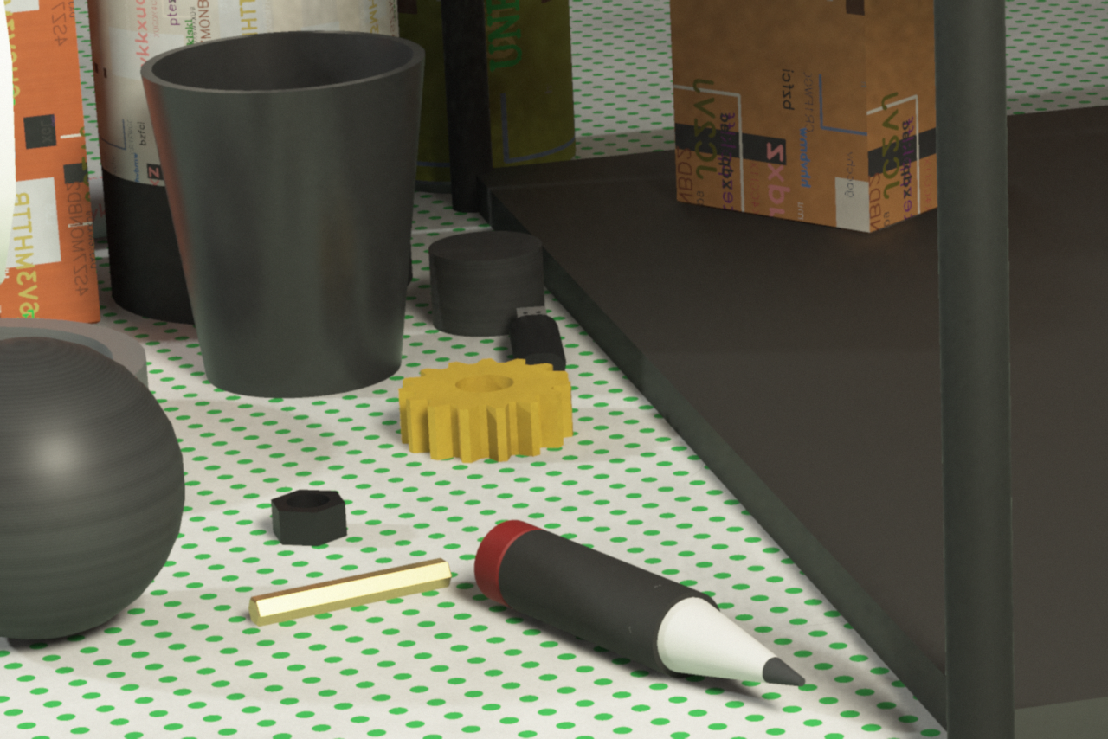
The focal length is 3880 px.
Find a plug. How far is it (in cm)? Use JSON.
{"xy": [537, 338], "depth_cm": 103.2}
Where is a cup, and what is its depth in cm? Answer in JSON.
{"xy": [292, 202], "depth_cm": 100.2}
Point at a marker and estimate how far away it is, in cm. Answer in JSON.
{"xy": [620, 607], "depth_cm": 82.3}
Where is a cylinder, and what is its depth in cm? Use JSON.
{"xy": [484, 281], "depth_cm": 106.7}
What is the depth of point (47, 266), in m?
1.09
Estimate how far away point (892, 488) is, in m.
0.90
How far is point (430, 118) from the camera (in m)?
1.22
